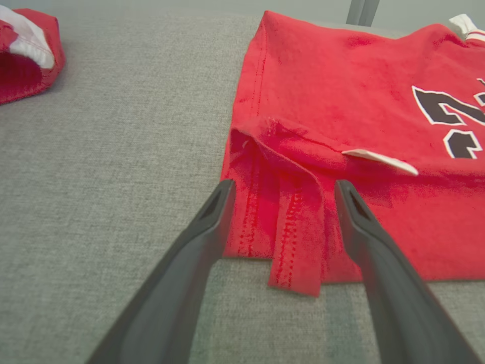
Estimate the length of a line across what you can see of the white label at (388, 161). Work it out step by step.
Actual size ≈ 3.8 cm
Opposite edges: (349, 150), (417, 170)
Size in pixels = √((417 − 349)² + (170 − 150)²) = 71 px
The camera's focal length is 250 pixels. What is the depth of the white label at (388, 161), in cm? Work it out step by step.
Distance = focal length × actual size / size in pixels = 250 × 3.8 / 71 = 13.4 cm
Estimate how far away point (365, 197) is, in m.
0.131
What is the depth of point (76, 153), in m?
0.137
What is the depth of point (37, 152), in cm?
13.6
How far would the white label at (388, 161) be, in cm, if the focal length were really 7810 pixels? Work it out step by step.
Distance = focal length × actual size / size in pixels = 7810 × 3.8 / 71 = 418.0 cm
